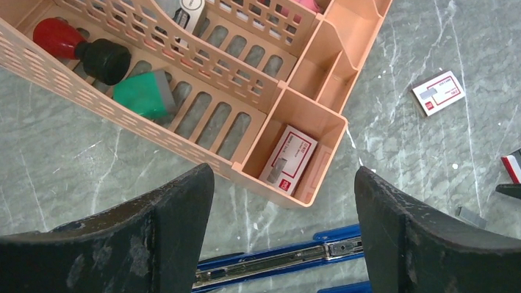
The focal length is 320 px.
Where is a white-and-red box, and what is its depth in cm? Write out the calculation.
Location: (293, 151)
Edge pixels: (273, 152), (304, 168)
Span in the image = sqrt((304 - 273)^2 + (168 - 152)^2) = 35 px
True span: about 3.6 cm
Distance = focal length * true span / span in the image = 320 * 3.6 / 35 = 32.9 cm
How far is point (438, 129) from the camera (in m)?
0.40
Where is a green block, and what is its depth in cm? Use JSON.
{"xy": [142, 92], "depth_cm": 30.4}
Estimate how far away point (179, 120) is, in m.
0.33
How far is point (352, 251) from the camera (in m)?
0.31
